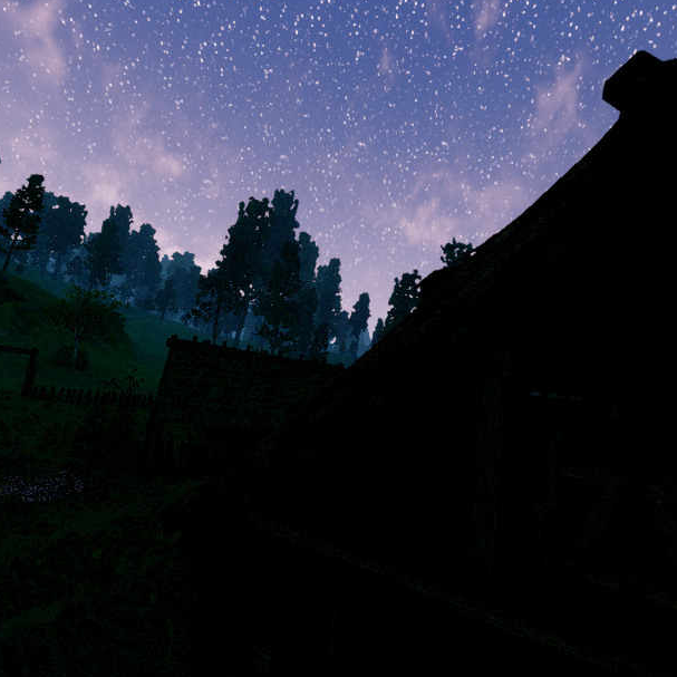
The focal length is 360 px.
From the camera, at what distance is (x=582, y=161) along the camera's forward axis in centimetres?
298

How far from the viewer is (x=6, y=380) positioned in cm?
3299

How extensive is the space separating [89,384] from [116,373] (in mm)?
10087

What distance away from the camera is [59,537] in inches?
412

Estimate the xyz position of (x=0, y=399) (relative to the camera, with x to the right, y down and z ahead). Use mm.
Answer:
(-23903, 4321, 24957)

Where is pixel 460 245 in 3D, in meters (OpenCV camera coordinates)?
(24.73, -18.91, 72.78)

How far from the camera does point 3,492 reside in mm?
15795

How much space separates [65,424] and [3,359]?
75.1 feet

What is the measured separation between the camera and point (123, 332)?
211ft

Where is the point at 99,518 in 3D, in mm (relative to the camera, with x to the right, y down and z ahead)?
(-8459, 6351, 12615)

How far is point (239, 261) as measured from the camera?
7354 centimetres

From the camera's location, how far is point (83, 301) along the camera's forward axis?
134ft

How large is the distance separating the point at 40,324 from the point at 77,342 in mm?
15019

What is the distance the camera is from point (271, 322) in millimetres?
76881

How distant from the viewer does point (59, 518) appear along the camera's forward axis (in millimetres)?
12143
